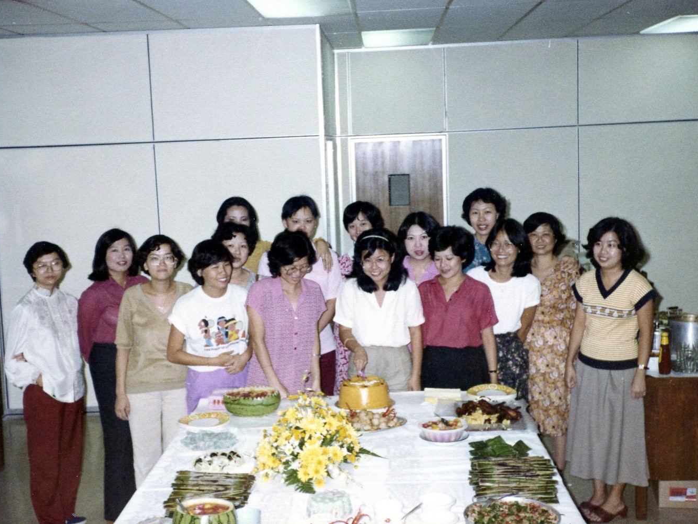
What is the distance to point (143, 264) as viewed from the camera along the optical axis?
3.41 m

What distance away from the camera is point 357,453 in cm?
217

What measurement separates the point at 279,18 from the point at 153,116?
1.38 m

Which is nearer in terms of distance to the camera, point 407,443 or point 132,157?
point 407,443

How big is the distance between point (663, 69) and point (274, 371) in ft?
16.9

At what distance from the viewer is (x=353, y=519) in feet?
6.10

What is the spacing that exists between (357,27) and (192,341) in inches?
138

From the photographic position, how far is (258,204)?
5822 millimetres

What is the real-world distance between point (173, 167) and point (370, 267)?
10.1 ft

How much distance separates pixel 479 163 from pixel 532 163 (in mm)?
507

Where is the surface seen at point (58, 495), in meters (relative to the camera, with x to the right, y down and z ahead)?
(-1.56, 1.25, 3.61)

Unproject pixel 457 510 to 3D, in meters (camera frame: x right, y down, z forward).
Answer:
(0.32, 0.73, 1.96)

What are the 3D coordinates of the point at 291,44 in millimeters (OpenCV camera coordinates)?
(-483, -1819, 5623)

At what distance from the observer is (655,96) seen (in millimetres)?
6370

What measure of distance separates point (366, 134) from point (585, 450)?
3989 millimetres

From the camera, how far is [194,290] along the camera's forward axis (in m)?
3.23

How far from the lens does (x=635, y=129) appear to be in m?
6.41

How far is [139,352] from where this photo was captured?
3289mm

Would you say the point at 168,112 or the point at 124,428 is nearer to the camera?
the point at 124,428

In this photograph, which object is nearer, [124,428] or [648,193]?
[124,428]

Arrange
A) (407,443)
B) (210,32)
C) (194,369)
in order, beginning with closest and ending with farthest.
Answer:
(407,443) → (194,369) → (210,32)

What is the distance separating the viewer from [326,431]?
2.04 m

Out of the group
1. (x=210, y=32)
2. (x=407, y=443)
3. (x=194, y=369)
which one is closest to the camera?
(x=407, y=443)
